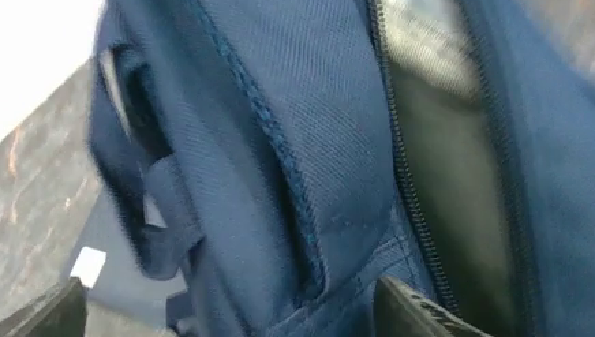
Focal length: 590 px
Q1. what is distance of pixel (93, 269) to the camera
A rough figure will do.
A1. Along the camera's viewing axis, pixel (93, 269) is 24 in out.

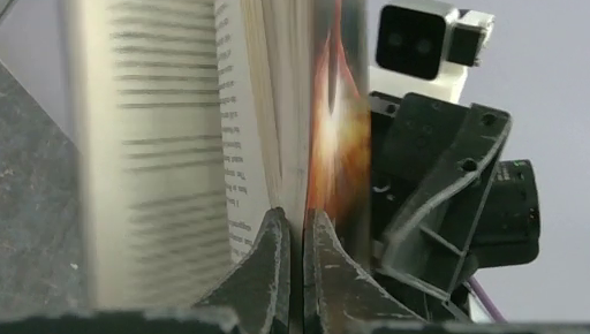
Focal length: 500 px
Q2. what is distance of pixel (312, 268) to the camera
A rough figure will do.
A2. Along the camera's viewing axis, pixel (312, 268) is 4 in out.

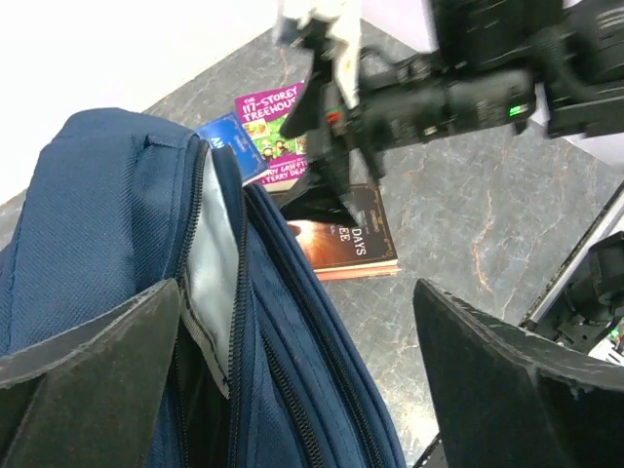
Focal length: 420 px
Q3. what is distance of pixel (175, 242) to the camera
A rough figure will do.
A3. Along the camera's viewing axis, pixel (175, 242) is 6 in out.

